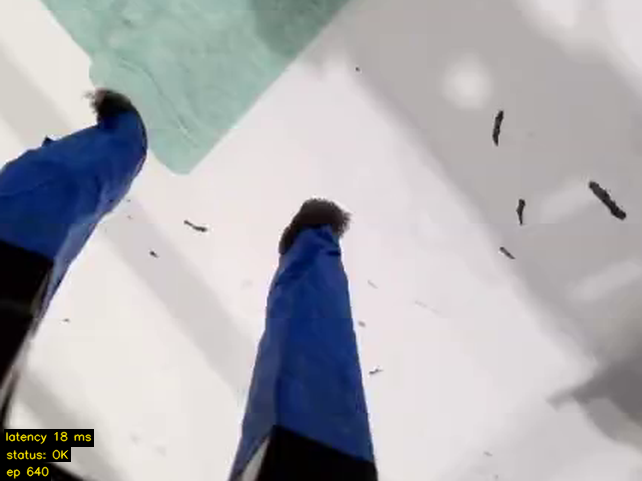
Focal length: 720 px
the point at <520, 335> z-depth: 27.2 cm
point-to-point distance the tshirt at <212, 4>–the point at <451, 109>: 9.1 cm
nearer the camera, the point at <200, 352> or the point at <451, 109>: The point at <451, 109>
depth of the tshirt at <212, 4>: 25.7 cm
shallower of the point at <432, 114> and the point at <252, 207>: The point at <432, 114>
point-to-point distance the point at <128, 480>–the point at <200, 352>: 12.8 cm
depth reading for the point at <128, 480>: 42.0 cm
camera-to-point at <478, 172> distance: 24.8 cm
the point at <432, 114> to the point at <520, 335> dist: 8.9 cm
